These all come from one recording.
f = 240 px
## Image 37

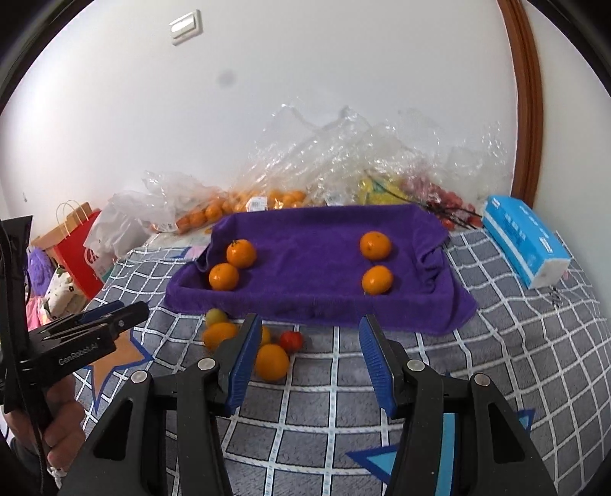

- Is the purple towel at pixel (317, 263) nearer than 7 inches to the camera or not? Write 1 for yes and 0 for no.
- 0
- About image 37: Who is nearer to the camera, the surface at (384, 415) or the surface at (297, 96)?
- The surface at (384, 415).
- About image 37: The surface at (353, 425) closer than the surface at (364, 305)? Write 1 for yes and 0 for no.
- 1
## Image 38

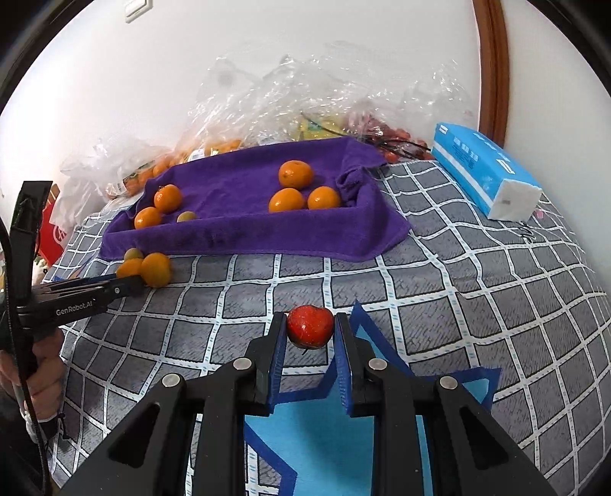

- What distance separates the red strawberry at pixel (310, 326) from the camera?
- 4.2 inches.
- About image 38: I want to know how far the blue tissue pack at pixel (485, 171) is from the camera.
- 7.3 inches.
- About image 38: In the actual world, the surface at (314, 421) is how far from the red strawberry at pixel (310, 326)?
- 2.2 inches.
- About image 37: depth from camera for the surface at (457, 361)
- 6.8 inches.
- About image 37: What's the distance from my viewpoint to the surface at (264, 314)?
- 9.9 inches.
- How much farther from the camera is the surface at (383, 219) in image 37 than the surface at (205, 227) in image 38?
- 6.5 inches.
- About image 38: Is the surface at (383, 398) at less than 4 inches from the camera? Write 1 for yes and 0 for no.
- 1
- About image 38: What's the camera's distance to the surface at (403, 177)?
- 10.9 inches.
